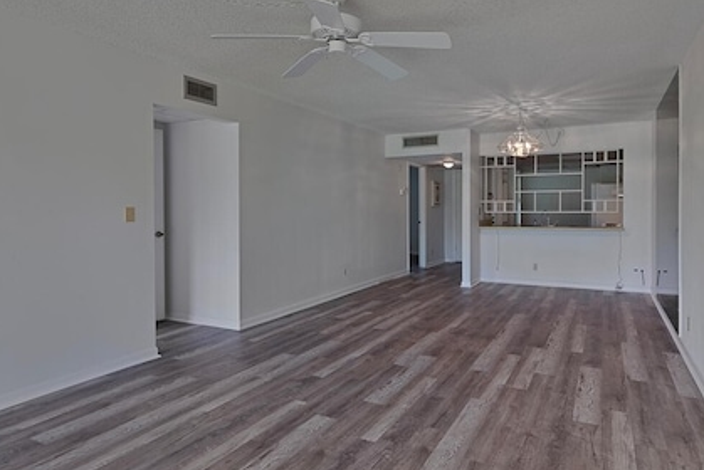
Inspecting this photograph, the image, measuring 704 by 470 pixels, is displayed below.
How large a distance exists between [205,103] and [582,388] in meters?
3.83

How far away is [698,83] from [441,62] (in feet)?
6.12

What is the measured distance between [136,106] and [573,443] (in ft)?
12.4

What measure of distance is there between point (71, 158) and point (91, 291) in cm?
95

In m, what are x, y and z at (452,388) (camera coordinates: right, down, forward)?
(0.70, 1.02, 2.85)

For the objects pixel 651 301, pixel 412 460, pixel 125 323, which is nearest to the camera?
pixel 412 460

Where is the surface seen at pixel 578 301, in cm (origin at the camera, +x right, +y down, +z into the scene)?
(294, 85, 513)

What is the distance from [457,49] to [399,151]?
3.61 m

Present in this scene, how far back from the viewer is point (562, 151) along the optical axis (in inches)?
234

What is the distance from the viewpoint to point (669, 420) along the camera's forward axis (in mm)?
2223

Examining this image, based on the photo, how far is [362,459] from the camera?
84.7 inches

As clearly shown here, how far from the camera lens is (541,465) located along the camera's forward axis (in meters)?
1.96

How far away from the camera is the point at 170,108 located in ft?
12.4

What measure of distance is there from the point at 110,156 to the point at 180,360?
167cm

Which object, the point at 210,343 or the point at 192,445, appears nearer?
the point at 192,445

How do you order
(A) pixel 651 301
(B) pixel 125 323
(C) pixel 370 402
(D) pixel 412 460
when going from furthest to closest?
(A) pixel 651 301 → (B) pixel 125 323 → (C) pixel 370 402 → (D) pixel 412 460

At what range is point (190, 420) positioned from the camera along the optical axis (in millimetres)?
2679

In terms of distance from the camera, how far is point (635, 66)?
322cm

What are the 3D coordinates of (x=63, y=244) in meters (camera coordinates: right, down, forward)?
(-1.91, 0.04, 3.19)

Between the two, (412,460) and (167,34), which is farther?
(167,34)

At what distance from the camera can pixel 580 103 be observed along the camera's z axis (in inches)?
175

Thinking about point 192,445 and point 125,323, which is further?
point 125,323

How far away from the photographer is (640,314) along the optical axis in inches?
173
